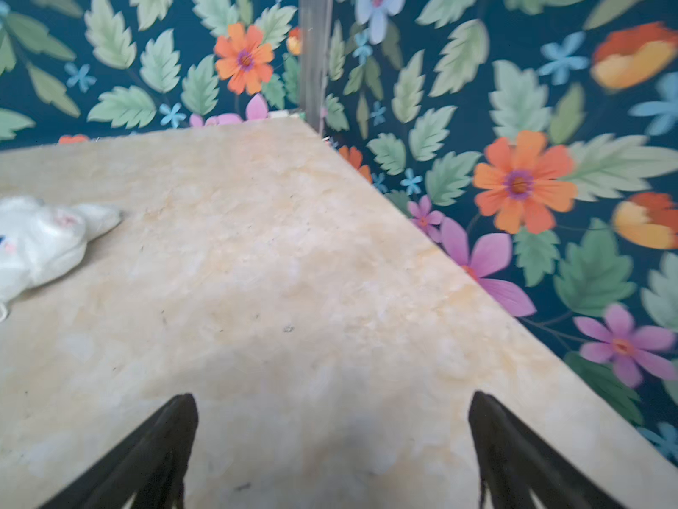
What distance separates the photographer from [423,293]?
0.259 m

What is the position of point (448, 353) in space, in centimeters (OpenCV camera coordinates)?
(8.2, 6.9, 22.1)

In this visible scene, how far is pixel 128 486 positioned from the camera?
0.064 m

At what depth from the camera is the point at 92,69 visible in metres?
0.322

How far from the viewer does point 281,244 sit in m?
0.271

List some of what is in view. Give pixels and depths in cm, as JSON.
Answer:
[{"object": "white plush", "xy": [18, 246], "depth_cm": 17.6}]

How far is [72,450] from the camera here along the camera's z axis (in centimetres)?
14.3

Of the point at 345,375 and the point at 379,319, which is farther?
the point at 379,319

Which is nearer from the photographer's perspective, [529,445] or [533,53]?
[529,445]

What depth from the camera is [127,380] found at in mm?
170

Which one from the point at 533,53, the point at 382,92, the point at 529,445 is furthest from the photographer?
the point at 382,92

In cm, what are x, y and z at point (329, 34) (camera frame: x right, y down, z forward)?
(-1.5, -30.6, 42.2)

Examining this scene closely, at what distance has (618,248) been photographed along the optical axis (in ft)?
0.758

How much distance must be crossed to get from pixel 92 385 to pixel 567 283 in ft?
1.205

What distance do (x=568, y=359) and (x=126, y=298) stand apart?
0.383 metres

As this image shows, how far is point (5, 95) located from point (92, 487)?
45.3cm

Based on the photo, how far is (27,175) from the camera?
29.4 cm

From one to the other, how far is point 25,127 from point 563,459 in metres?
0.530
